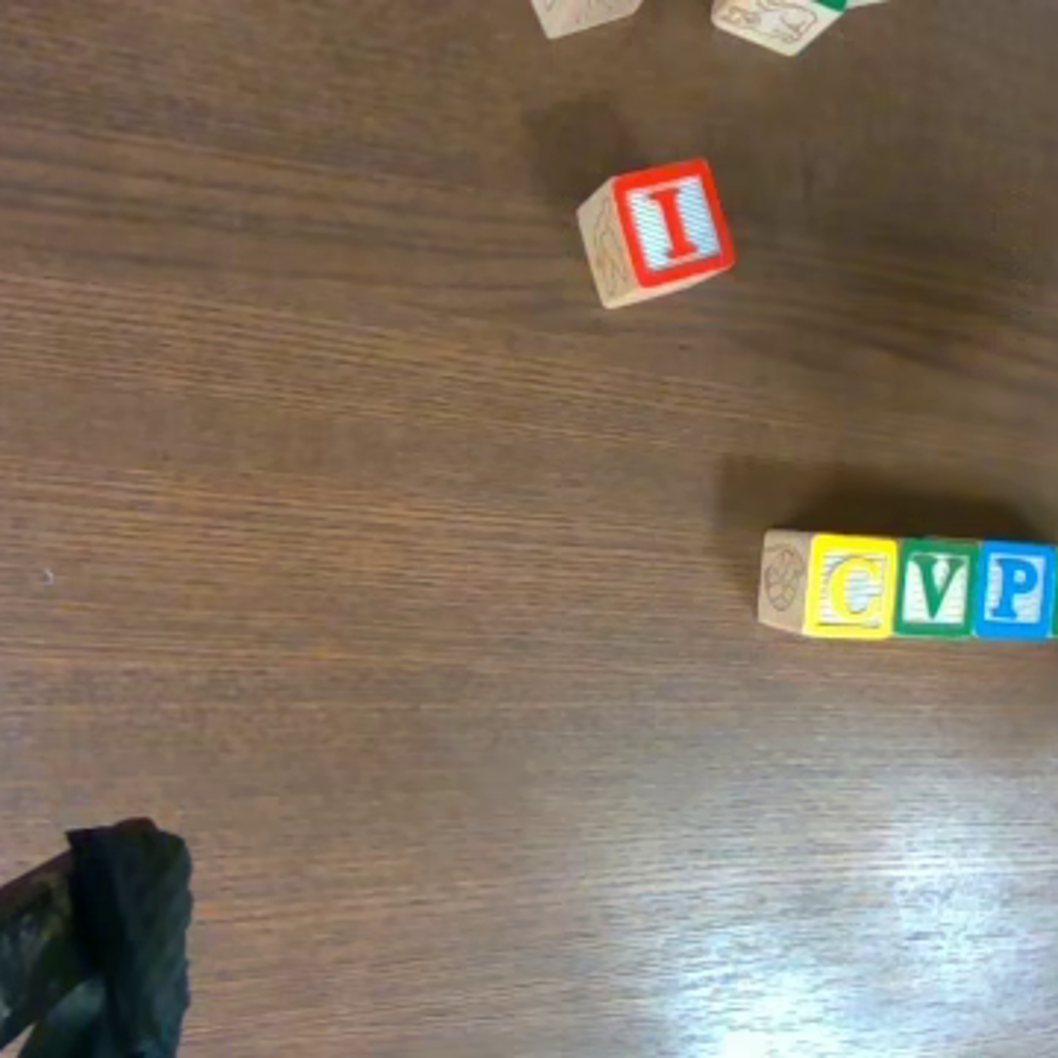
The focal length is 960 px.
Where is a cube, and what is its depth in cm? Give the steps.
Location: (659, 239)
Edge pixels: (586, 251), (722, 213)
Apparent span = sqrt((722 - 586)**2 + (251 - 213)**2) = 141 px
True span ~ 4.0 cm
Distance from the camera = focal length * true span / apparent span = 960 * 4.0 / 141 = 27.2 cm
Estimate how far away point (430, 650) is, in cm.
26.8
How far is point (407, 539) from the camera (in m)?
0.264
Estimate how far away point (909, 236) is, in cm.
31.9
